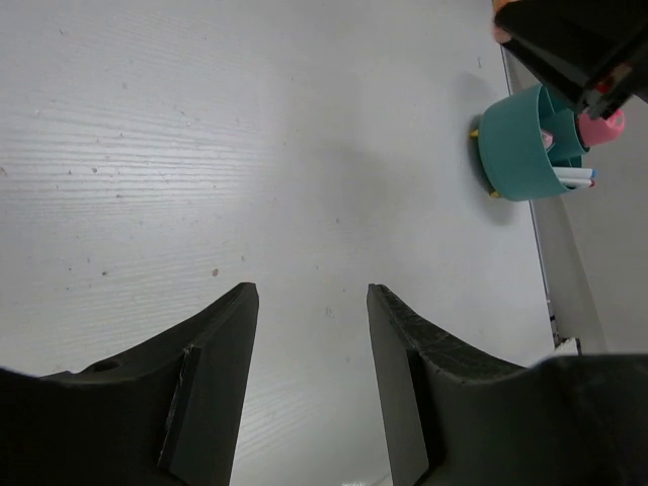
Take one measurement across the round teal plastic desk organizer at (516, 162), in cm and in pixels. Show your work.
True span ≈ 13.8 cm
Opposite edges: (512, 95), (548, 195)
Span in the image = √((548 − 512)² + (195 − 95)²) = 106 px
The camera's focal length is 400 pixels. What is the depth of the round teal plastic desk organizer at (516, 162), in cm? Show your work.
Depth = focal length × true span ÷ span in the image = 400 × 13.8 ÷ 106 = 52.1 cm
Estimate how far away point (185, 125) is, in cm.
27.8
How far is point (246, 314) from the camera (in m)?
0.131
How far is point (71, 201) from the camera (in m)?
0.226
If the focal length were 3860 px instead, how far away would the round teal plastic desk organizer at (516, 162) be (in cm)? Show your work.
Depth = focal length × true span ÷ span in the image = 3860 × 13.8 ÷ 106 = 502.5 cm
